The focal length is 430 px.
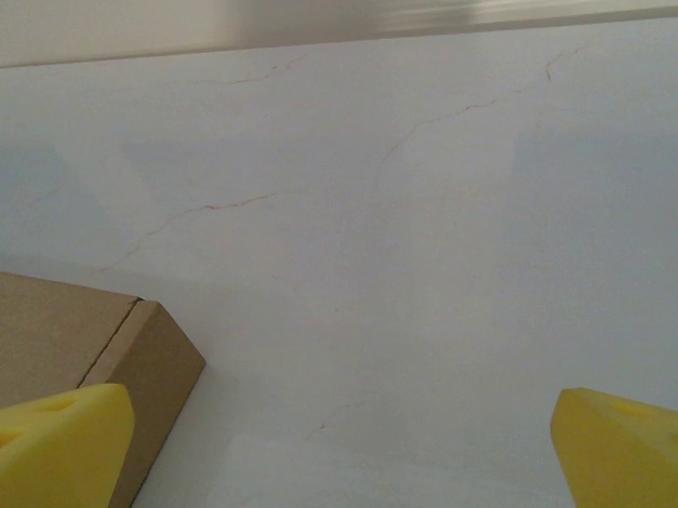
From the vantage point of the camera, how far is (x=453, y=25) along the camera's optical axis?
387 mm

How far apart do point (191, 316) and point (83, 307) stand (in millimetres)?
59

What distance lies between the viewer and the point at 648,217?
0.207 m

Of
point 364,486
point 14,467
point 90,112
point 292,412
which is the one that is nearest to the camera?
point 14,467

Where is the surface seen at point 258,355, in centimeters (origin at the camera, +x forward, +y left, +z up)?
(19.6, 3.7, -4.7)

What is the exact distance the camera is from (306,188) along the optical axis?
0.880 ft

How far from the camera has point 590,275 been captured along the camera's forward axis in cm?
19.2

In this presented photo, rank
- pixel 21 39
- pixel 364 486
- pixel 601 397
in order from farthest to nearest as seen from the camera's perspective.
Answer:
pixel 21 39
pixel 364 486
pixel 601 397

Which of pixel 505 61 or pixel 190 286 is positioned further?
pixel 505 61

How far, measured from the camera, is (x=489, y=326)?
0.184m

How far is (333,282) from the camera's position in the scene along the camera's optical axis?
0.216m

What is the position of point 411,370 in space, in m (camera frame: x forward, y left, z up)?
(0.178, -0.030, -0.049)

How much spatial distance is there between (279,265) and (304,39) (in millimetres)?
300

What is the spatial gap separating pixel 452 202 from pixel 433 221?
1.7 centimetres

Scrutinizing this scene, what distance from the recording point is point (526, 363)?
0.561 feet

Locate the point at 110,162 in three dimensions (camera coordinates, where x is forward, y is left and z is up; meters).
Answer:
(0.335, 0.182, 0.073)

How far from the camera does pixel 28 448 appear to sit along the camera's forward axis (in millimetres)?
65

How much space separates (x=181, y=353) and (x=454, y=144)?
20.2cm

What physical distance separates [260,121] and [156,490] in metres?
0.259

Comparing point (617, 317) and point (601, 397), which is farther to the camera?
point (617, 317)

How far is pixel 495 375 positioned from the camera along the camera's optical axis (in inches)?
6.70

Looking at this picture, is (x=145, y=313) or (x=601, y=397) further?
(x=145, y=313)

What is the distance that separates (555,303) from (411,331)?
0.064 meters
